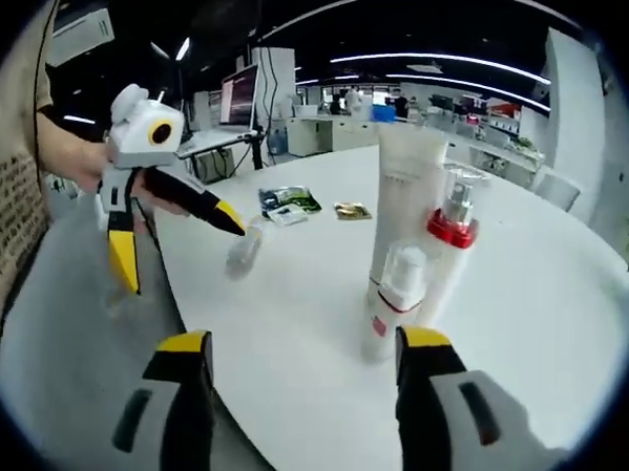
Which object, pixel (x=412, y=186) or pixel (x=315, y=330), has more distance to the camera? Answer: pixel (x=315, y=330)
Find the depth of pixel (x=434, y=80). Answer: about 383.7 centimetres
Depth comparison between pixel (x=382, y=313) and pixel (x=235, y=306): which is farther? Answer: pixel (x=235, y=306)
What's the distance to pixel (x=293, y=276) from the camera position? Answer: about 28.3 centimetres
